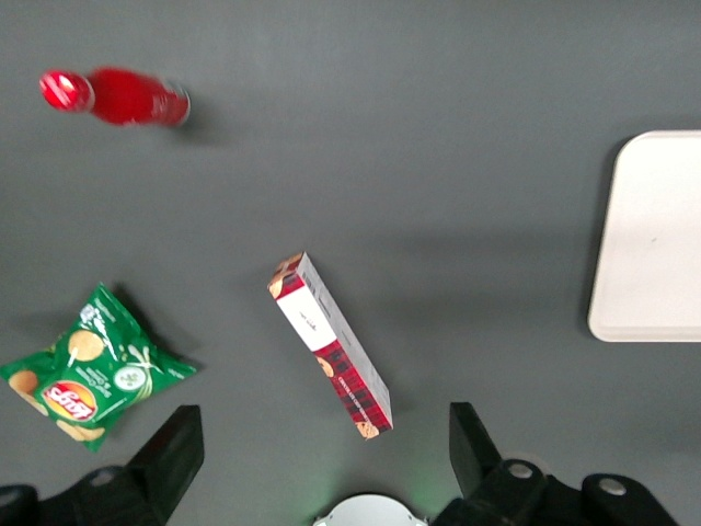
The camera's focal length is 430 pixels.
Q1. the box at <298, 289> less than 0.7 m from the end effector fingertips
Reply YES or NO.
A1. YES.

